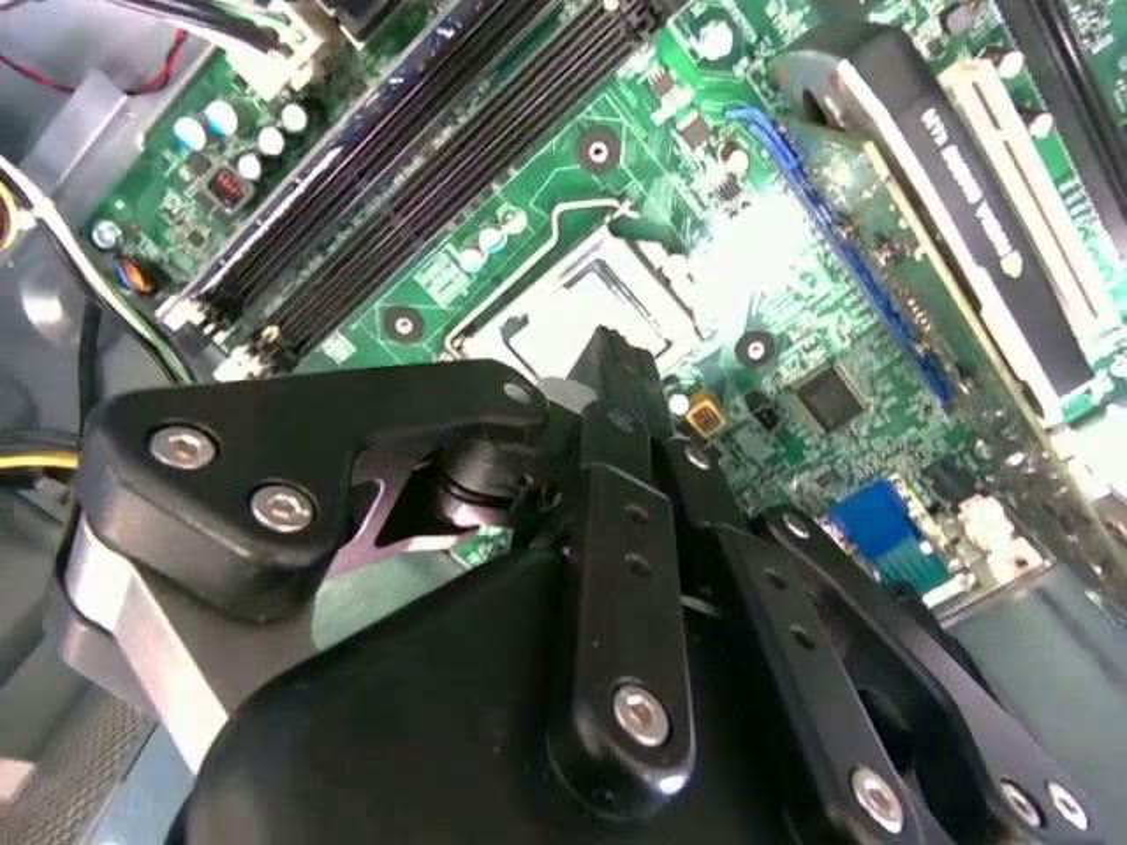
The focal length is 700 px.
Prompt: Jaw opening for the chip @ (828, 396)? Tell me briefly.
Response: 1.5 cm

